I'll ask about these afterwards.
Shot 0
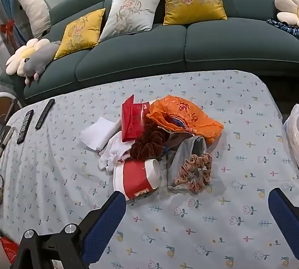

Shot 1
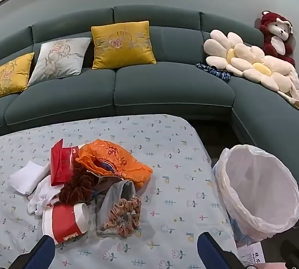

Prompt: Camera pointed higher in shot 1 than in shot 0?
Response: yes

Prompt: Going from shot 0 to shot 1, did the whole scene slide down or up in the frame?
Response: down

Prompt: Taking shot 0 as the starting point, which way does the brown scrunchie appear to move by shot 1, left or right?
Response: left

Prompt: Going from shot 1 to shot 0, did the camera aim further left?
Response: yes

